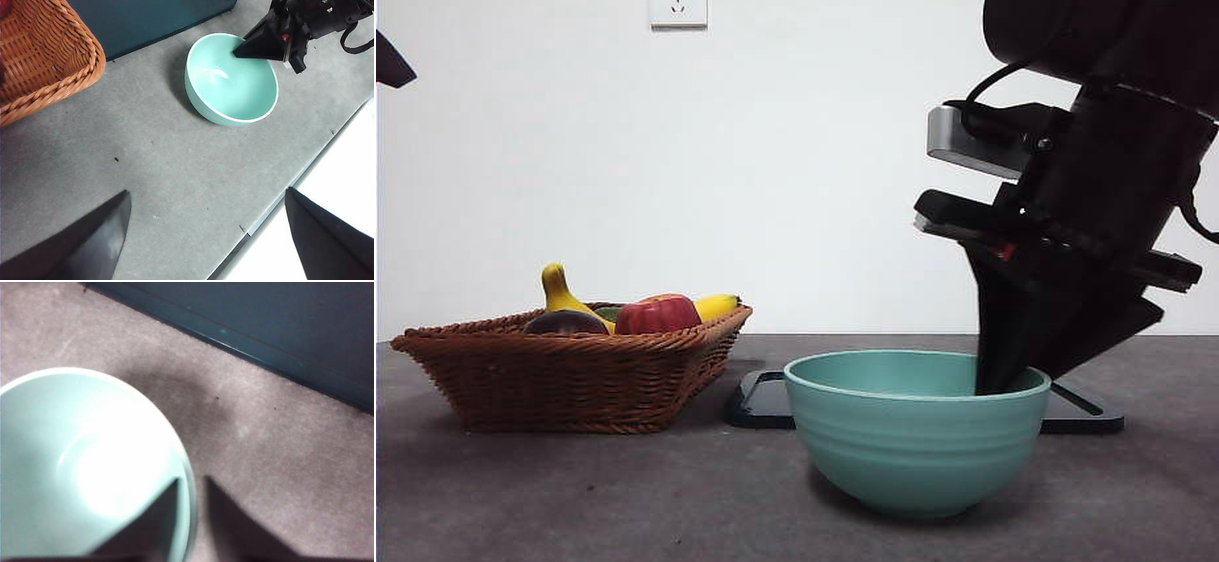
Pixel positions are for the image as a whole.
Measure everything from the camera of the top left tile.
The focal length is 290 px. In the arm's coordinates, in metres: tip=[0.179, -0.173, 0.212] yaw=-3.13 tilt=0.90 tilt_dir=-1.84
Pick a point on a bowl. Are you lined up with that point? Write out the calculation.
Bowl: at (227, 82)
Where the gripper would land if it went straight down: (143, 247)
Offset right in the image ≈ 0.090 m
Offset up in the image ≈ 0.214 m
Image right, in the arm's axes = (cos(yaw), sin(yaw)) = (cos(-3.13), sin(-3.13)) = (-1.000, -0.012)
Image up, in the arm's axes = (-sin(yaw), cos(yaw)) = (0.012, -1.000)
Move = offset right · image right + offset up · image up = 0.090 · (-1.000, -0.012) + 0.214 · (0.012, -1.000) = (-0.087, -0.215) m
New position = tip + move = (0.179, -0.173) + (-0.087, -0.215) = (0.092, -0.388) m
Length of the move = √((-0.087)² + (-0.215)²) = 0.232 m
Lined up (within 0.02 m)? 0.232 ≥ 0.02, so no
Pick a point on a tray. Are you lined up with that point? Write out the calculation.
Tray: at (140, 5)
Where the gripper would land if it went straight down: (143, 247)
Offset right in the image ≈ -0.040 m
Offset up in the image ≈ 0.300 m
Image right, in the arm's axes = (cos(yaw), sin(yaw)) = (cos(-3.13), sin(-3.13)) = (-1.000, -0.012)
Image up, in the arm's axes = (-sin(yaw), cos(yaw)) = (0.012, -1.000)
Move = offset right · image right + offset up · image up = -0.040 · (-1.000, -0.012) + 0.300 · (0.012, -1.000) = (0.044, -0.300) m
New position = tip + move = (0.179, -0.173) + (0.044, -0.300) = (0.223, -0.473) m
Length of the move = √(0.044² + (-0.300)²) = 0.303 m
Lined up (within 0.02 m)? 0.303 ≥ 0.02, so no
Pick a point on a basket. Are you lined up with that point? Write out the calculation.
Basket: at (38, 64)
Where the gripper would land if it went straight down: (143, 247)
Offset right in the image ≈ -0.131 m
Offset up in the image ≈ 0.171 m
Image right, in the arm's axes = (cos(yaw), sin(yaw)) = (cos(-3.13), sin(-3.13)) = (-1.000, -0.012)
Image up, in the arm's axes = (-sin(yaw), cos(yaw)) = (0.012, -1.000)
Move = offset right · image right + offset up · image up = -0.131 · (-1.000, -0.012) + 0.171 · (0.012, -1.000) = (0.133, -0.169) m
New position = tip + move = (0.179, -0.173) + (0.133, -0.169) = (0.312, -0.342) m
Length of the move = √(0.133² + (-0.169)²) = 0.215 m
Lined up (within 0.02 m)? 0.215 ≥ 0.02, so no
